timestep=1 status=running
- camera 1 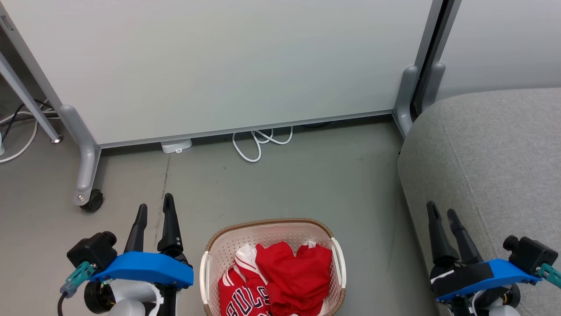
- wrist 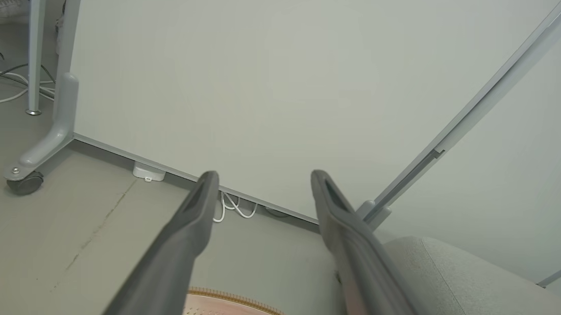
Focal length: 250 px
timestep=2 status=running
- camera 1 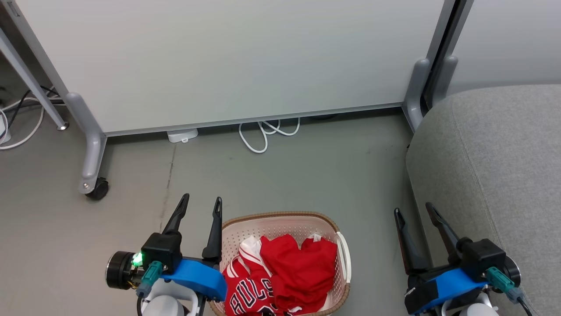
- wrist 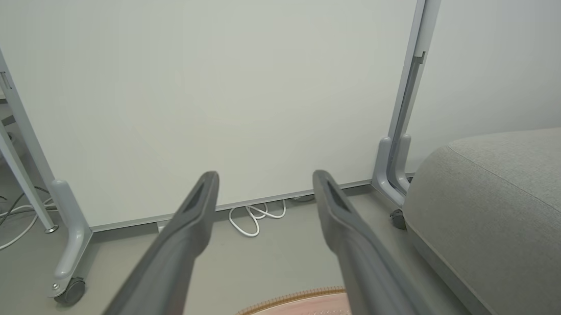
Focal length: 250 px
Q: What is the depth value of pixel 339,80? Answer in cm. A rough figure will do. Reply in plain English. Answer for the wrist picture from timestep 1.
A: Estimated at 64 cm.
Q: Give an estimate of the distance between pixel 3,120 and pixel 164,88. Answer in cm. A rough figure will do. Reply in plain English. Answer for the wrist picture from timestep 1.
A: About 52 cm apart.
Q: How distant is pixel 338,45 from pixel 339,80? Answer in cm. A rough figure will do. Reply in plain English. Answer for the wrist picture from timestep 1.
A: They're about 9 cm apart.
